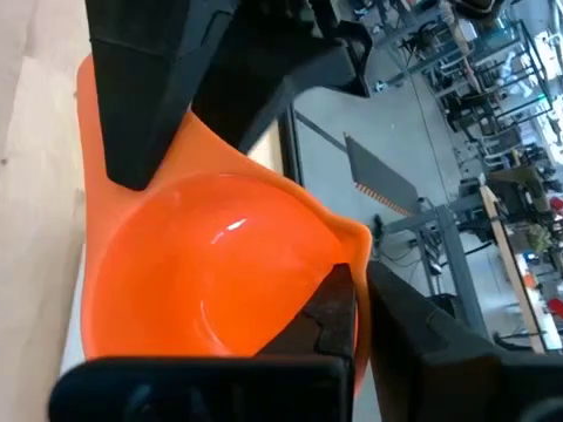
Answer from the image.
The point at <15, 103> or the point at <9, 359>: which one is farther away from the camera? the point at <15, 103>
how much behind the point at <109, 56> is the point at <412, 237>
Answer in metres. 2.79 m
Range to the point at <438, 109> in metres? 5.13 m
